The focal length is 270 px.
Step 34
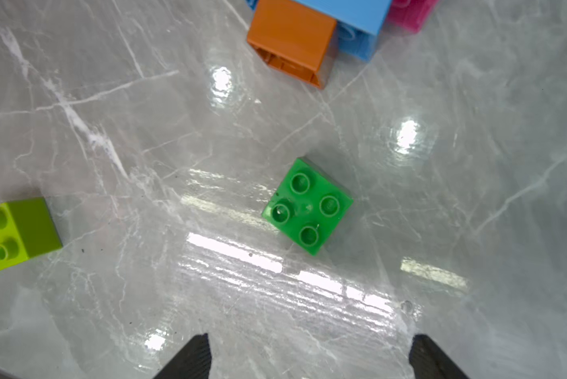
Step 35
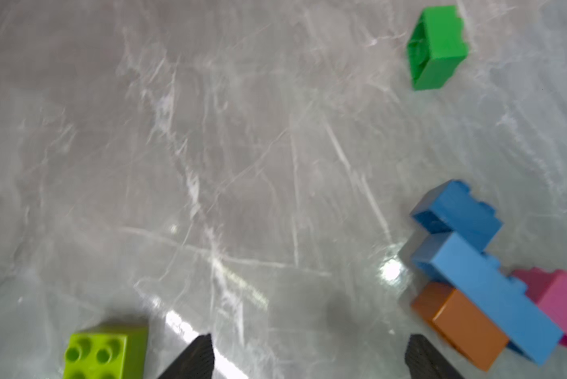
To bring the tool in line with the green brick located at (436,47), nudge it right.
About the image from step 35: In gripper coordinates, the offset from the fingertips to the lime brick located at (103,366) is 10.8 cm to the left, 4.9 cm down and 2.5 cm forward.
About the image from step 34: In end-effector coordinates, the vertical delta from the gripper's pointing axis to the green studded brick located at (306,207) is 2.7 cm up.
